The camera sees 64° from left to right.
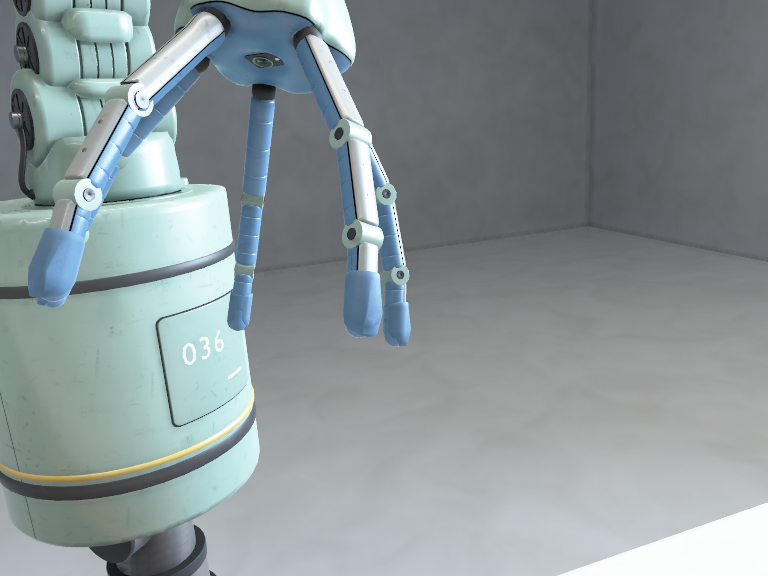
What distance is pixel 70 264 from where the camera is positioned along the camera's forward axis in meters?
0.23

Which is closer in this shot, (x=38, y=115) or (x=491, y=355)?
(x=38, y=115)

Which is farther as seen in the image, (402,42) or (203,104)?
(402,42)

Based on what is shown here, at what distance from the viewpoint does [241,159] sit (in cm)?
516.4

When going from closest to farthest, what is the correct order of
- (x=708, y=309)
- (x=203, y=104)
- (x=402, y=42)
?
(x=708, y=309) < (x=203, y=104) < (x=402, y=42)

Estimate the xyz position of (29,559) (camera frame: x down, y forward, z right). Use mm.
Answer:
(808, 1845, -1055)

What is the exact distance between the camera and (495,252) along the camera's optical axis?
5.57m

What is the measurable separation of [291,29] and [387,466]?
2059mm

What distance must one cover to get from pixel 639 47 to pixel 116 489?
234.98 inches

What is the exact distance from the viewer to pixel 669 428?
7.687 ft

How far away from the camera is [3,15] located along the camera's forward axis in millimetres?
4390

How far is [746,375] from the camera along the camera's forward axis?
274.8 cm

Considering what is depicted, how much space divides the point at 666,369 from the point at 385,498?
1581 millimetres

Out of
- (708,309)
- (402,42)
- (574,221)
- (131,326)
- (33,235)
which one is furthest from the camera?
(574,221)

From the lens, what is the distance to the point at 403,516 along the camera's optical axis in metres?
1.93

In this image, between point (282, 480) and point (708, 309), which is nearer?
point (282, 480)

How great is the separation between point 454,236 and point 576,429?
377.0 cm

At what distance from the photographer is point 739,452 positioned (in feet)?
7.06

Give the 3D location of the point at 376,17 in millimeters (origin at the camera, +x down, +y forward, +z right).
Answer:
(-2309, 5290, -64)

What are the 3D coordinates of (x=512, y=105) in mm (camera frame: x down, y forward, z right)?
(-1741, 5911, 1226)

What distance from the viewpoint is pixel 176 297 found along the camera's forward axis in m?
0.62

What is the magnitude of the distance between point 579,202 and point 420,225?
179.5 centimetres

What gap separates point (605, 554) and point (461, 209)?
451.8 cm
